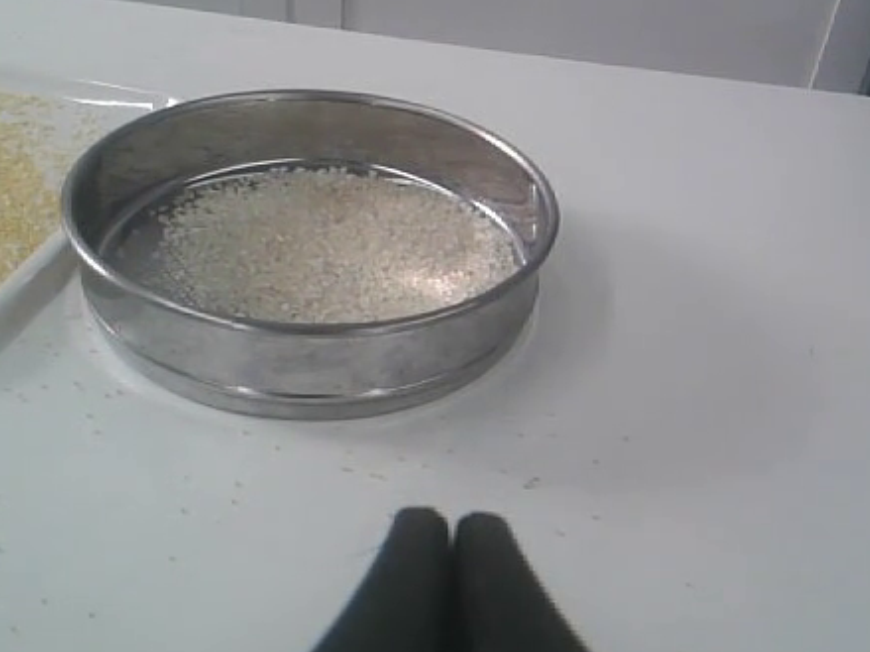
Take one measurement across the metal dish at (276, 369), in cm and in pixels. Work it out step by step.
Real span: about 17.9 cm
Edges: (80, 254), (545, 254)
Apparent span = 545 - 80 = 465 px
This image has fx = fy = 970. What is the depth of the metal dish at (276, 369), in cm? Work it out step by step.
Depth = focal length * real span / apparent span = 970 * 17.9 / 465 = 37.3 cm
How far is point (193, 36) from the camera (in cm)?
66.8
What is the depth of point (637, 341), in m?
0.430
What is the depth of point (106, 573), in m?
0.307
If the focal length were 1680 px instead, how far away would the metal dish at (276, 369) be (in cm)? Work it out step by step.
Depth = focal length * real span / apparent span = 1680 * 17.9 / 465 = 64.7 cm
